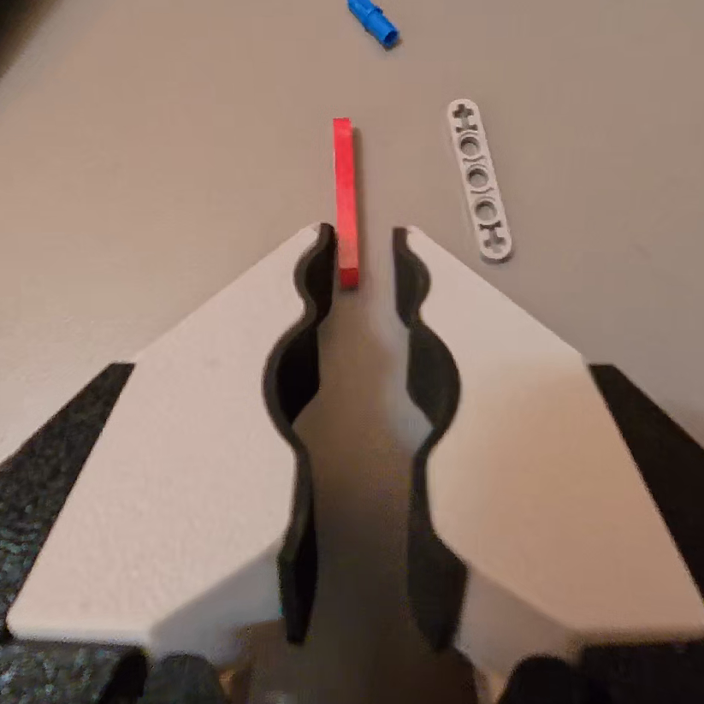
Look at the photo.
- Would pixel <529, 133> be more than 240 millimeters from the camera in this shot?
- Nope.
- How far from pixel <505, 131> is pixel <79, 642>, in mm?
- Around 136 millimeters, point to point.
- How far off is pixel <270, 546> from whoever took this picture, in mm?
- About 73 millimeters from the camera.
- How far off is pixel <505, 131> from whoever took this picture, in mm?
- That's 158 millimeters.
- Give the depth of pixel <79, 642> relative to the camera. Report lengths in mm.
- I'd estimate 66 millimeters.
